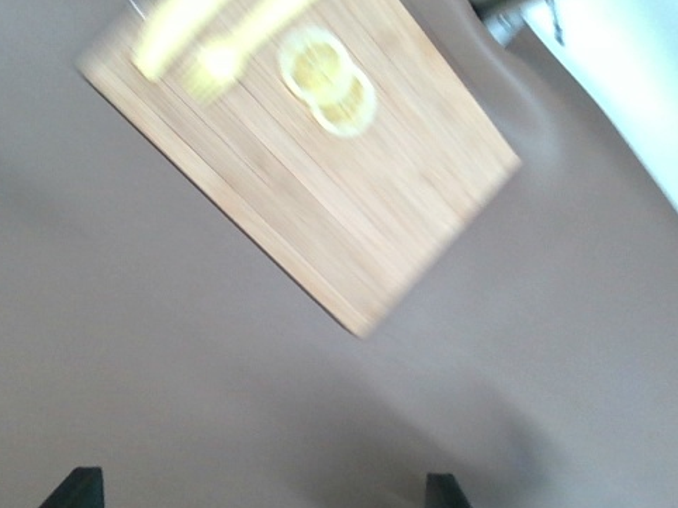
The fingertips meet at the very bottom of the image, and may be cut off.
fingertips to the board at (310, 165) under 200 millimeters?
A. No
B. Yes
A. No

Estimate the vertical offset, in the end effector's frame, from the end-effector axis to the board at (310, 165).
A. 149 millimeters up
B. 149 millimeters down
A. 149 millimeters up

